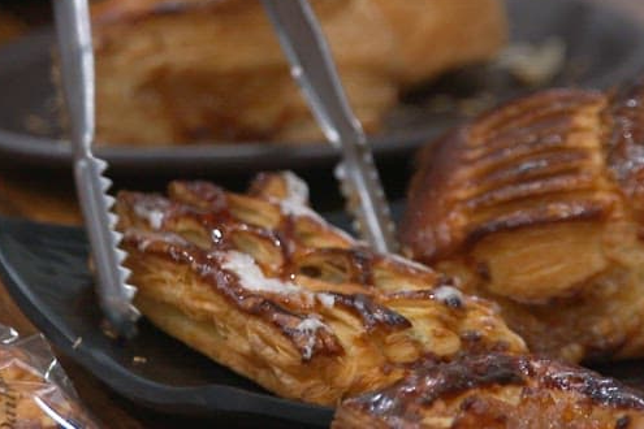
**If you measured straight from the gray ceramic plate at (34,137) to the glazed pastry at (292,290) with a ruler, what would you get? Report lengths in millimetres. Answer in a sentence.**
distance from the gray ceramic plate at (34,137) to the glazed pastry at (292,290) is roughly 202 millimeters

**If you measured straight from the spot at (518,193) to the spot at (272,260) with a ruler, what would you get? Report lengths in millimetres. Answer in a sentence.**
distance from the spot at (518,193) to the spot at (272,260) is roughly 69 millimeters

**If you measured straight from the spot at (115,72) to the spot at (161,307) with a ruler, what would you get? Report lengths in millimetres. Answer in a sentence.**
distance from the spot at (115,72) to the spot at (161,307) is roughly 166 millimeters

**Quick one: depth of the glazed pastry at (292,290)? Report lengths in millimetres. Answer in a sentence.**
The camera sees the glazed pastry at (292,290) at a depth of 551 millimeters.

**Find the depth of the gray ceramic plate at (34,137). Report lengths in millimetres. Answer in a sentence.**
The gray ceramic plate at (34,137) is at a depth of 728 millimeters.

**Distance of the spot at (518,193) from the lens? Report lengths in millimetres. Answer in a sentence.**
The spot at (518,193) appears at a camera distance of 586 millimeters.

**The spot at (161,307) vs the spot at (115,72), which is nearer the lens? Answer in a sentence.**
From the camera's viewpoint, the closer of the spot at (161,307) and the spot at (115,72) is the spot at (161,307).

**Is the spot at (272,260) less than 950 millimeters from the camera? Yes or no?**
yes

